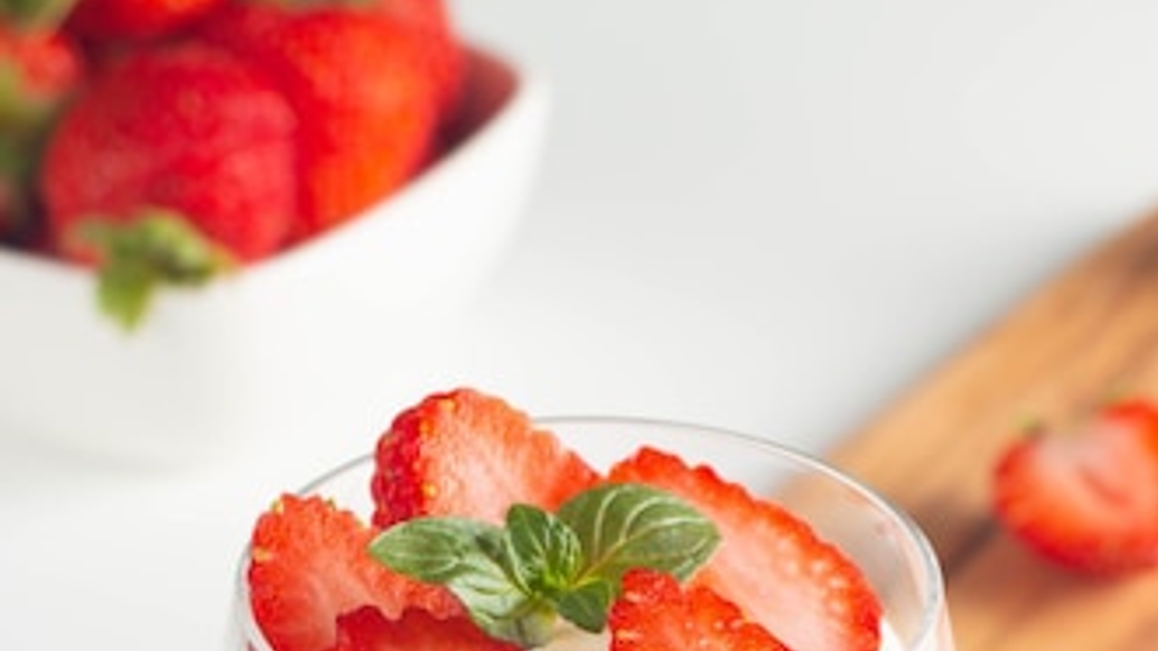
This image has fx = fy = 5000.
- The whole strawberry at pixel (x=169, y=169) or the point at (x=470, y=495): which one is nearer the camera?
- the point at (x=470, y=495)
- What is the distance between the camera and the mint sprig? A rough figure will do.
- 0.49 metres
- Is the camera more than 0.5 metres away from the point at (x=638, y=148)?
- yes
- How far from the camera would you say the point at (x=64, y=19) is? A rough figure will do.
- 0.77 metres
